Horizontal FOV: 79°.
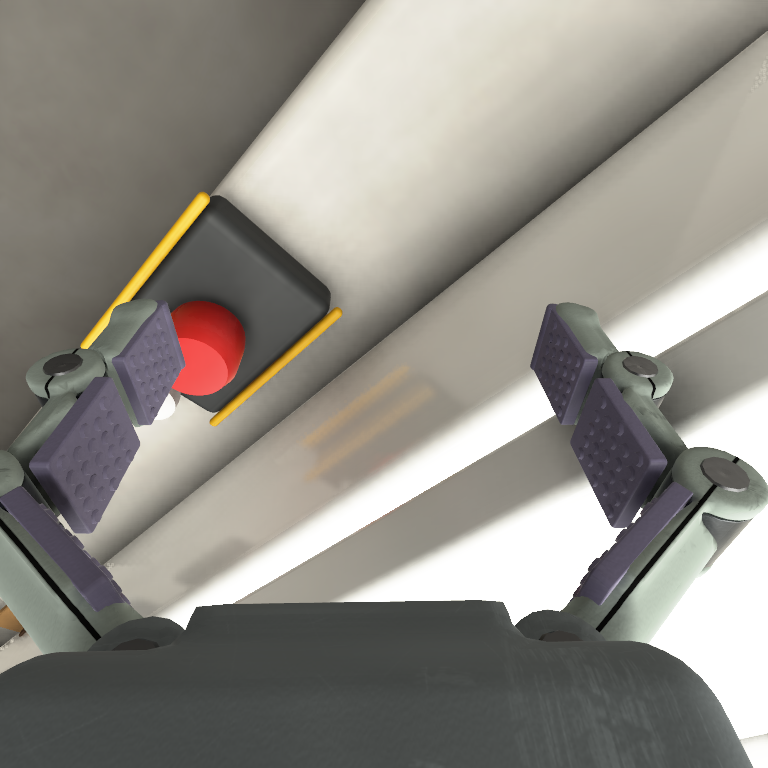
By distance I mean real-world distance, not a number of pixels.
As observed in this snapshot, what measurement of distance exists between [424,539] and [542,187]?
0.24m

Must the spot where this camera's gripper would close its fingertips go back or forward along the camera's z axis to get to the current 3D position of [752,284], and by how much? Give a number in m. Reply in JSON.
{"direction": "forward", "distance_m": 0.045}

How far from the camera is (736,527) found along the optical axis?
8.2 centimetres

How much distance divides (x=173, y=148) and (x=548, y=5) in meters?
0.90

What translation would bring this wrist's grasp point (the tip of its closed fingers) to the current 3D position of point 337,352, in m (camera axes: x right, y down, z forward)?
(-0.030, -0.010, 0.232)

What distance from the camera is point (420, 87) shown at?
25.9 centimetres

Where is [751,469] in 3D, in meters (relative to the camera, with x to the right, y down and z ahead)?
(0.067, 0.016, 0.085)

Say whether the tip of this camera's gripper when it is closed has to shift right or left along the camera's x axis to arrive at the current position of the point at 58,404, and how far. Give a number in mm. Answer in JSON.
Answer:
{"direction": "left", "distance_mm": 59}

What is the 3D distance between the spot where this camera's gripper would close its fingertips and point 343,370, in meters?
0.24

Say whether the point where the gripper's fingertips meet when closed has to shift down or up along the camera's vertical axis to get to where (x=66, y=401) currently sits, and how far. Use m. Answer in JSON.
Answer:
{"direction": "down", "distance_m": 0.019}

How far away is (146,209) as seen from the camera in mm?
1001

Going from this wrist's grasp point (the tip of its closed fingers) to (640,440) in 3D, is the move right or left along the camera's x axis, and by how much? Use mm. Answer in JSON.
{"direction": "right", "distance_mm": 58}

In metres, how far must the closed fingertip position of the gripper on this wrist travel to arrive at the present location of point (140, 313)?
0.06

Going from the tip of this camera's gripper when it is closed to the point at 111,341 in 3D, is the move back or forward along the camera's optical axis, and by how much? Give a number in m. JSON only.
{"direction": "back", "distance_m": 0.027}

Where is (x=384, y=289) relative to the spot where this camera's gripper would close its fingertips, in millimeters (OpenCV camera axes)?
(7, -53, 198)

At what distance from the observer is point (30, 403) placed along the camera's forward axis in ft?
4.39

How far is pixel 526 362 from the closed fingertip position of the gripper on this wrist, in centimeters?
11.5

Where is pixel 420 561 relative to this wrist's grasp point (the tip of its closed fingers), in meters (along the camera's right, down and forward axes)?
(0.019, 0.071, 0.009)

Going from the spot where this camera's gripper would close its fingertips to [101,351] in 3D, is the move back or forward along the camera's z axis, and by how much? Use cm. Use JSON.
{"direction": "back", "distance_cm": 3.0}

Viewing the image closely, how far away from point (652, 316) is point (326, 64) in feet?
0.70
